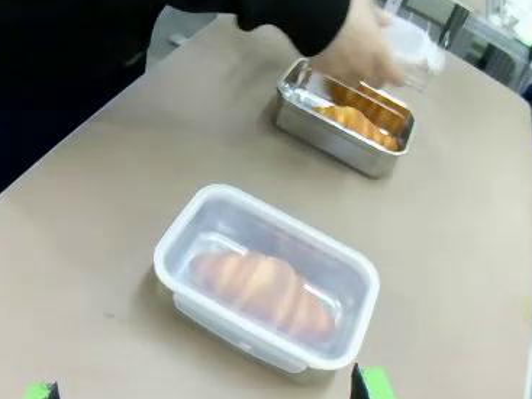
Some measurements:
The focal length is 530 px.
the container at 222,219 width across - 13.1 centimetres.
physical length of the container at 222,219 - 19.4 centimetres.
